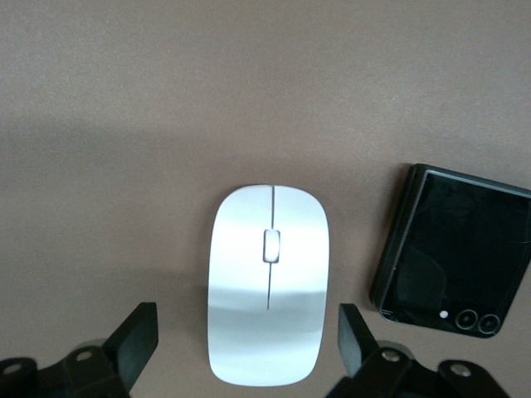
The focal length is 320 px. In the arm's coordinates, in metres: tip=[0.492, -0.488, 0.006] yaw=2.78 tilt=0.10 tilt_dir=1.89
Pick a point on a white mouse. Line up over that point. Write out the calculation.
White mouse: pixel (266, 282)
Spot straight below the gripper: (247, 324)
Offset right in the picture ≈ 0.010 m
Offset up in the picture ≈ 0.027 m
Picture right, in the arm's axes = (cos(yaw), sin(yaw)) = (cos(2.78), sin(2.78)) = (-0.935, 0.354)
Picture up, in the arm's axes = (-sin(yaw), cos(yaw)) = (-0.354, -0.935)
Move = offset right × picture right + offset up × picture up = 0.010 × (-0.935, 0.354) + 0.027 × (-0.354, -0.935) = (-0.019, -0.022) m
Goal = tip + move = (0.492, -0.488) + (-0.019, -0.022) = (0.473, -0.510) m
Length of the move = √((-0.019)² + (-0.022)²) = 0.029 m
Lined up before moving (within 0.02 m)? 0.029 ≥ 0.02, so no
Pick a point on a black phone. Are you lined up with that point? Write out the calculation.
Black phone: pixel (454, 249)
Spot straight below the gripper: (247, 324)
Offset right in the picture ≈ 0.107 m
Offset up in the picture ≈ 0.035 m
Picture right, in the arm's axes = (cos(yaw), sin(yaw)) = (cos(2.78), sin(2.78)) = (-0.935, 0.354)
Picture up, in the arm's axes = (-sin(yaw), cos(yaw)) = (-0.354, -0.935)
Move = offset right × picture right + offset up × picture up = 0.107 × (-0.935, 0.354) + 0.035 × (-0.354, -0.935) = (-0.112, 0.005) m
Goal = tip + move = (0.492, -0.488) + (-0.112, 0.005) = (0.380, -0.483) m
Length of the move = √((-0.112)² + 0.005²) = 0.112 m
Lined up (within 0.02 m)? 0.112 ≥ 0.02, so no
